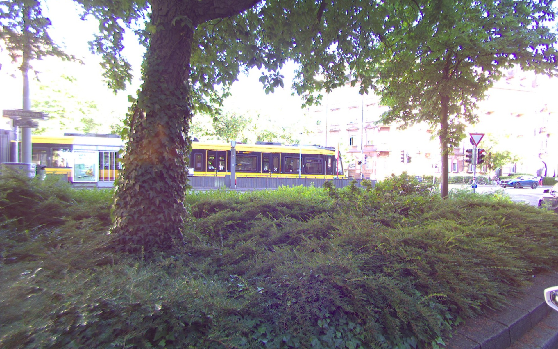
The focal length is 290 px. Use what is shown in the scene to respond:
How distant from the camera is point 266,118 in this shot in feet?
130

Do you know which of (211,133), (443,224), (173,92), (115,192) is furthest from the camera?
(211,133)

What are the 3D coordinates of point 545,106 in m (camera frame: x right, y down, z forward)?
(46.03, -11.66, 49.81)

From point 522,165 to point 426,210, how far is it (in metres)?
60.1

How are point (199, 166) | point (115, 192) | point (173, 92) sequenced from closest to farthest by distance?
point (115, 192)
point (173, 92)
point (199, 166)

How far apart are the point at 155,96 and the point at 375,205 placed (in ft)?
14.3

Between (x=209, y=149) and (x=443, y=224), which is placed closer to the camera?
(x=443, y=224)

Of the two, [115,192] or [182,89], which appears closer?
[115,192]

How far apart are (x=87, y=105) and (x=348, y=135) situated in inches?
1501

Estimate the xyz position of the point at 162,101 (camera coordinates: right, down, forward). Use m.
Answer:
(-1.37, -0.84, 3.32)

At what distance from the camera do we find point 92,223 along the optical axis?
4.40 meters

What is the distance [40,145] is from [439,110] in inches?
907

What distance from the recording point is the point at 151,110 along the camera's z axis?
3284 mm

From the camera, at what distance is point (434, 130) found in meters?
9.94

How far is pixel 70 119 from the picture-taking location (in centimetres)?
3621

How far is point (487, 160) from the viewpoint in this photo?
4455 centimetres

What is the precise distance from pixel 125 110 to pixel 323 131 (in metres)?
49.1

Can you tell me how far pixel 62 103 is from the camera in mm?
32082

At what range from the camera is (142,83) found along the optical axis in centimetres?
332

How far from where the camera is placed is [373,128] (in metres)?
45.0

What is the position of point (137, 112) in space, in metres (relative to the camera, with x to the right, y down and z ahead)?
(-1.66, -0.71, 3.30)

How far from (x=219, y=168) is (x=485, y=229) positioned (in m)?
18.7
